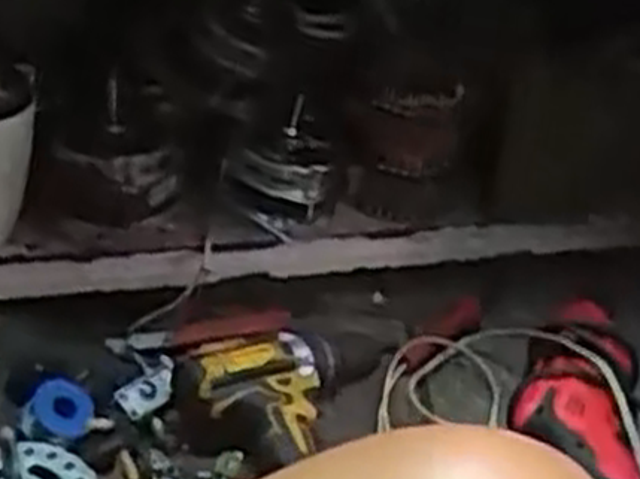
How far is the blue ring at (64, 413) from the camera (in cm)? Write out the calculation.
Opposite edges: (28, 407), (93, 407)
True size ~ 5.5 cm
Size in pixels = 93 - 28 = 65 px
Focal length ~ 1170 px
Distance = focal length * true size / size in pixels = 1170 * 5.5 / 65 = 99.0 cm
